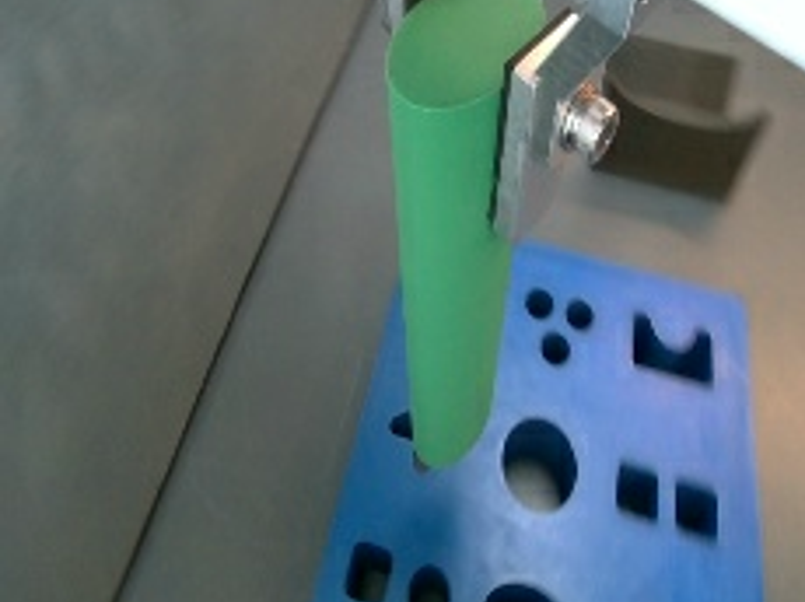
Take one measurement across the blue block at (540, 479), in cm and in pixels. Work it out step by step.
Physical span ≈ 23.2 cm
Opposite edges: (348, 479), (754, 479)
Span in pixels = 754 − 348 = 406 px
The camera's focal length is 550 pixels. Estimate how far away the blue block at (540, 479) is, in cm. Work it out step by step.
Distance from the camera = focal length × physical span / span in pixels = 550 × 23.2 / 406 = 31.4 cm
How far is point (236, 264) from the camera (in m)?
0.42
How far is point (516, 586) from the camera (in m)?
0.29
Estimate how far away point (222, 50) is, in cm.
44.0
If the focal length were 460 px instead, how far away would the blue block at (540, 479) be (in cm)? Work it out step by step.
Distance from the camera = focal length × physical span / span in pixels = 460 × 23.2 / 406 = 26.3 cm
